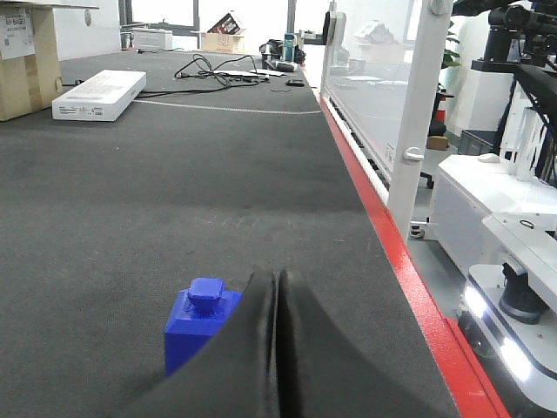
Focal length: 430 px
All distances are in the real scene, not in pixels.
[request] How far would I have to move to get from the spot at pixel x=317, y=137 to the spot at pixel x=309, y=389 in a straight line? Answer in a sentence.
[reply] I'd say 98.8 centimeters.
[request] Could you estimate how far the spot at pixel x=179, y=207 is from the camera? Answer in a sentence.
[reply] It's roughly 61.2 centimeters from the lens.
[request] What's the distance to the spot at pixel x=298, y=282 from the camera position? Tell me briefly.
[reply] 11.4 centimeters.
